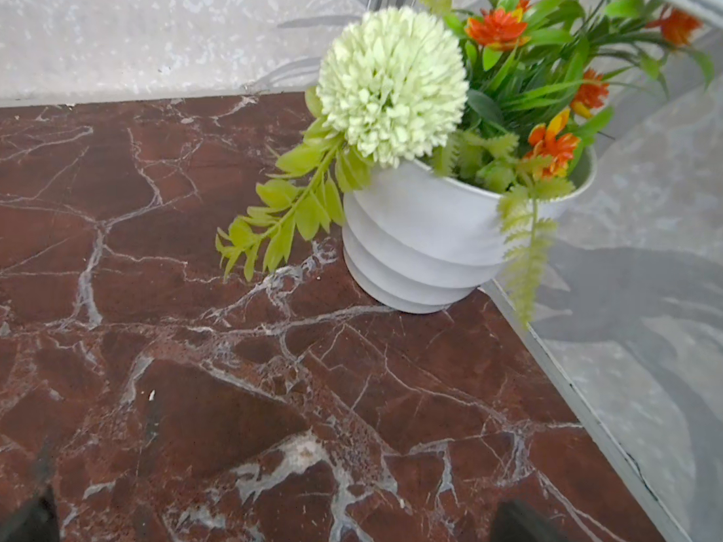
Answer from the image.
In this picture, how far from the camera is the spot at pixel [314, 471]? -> 23.3 cm
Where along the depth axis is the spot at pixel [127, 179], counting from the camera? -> 31.5 cm
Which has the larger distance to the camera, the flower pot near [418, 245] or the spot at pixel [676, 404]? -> The spot at pixel [676, 404]
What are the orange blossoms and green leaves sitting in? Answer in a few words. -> A white pot
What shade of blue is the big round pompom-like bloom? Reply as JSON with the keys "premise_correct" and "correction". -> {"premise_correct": false, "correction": "The big round bloom is not blue; it is a pale greenish white."}
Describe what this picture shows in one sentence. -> A white ridged pot of orange and pale flowers with green foliage stands on a reddish-brown marble-look surface with white veins, near the corner of mottled grey walls.
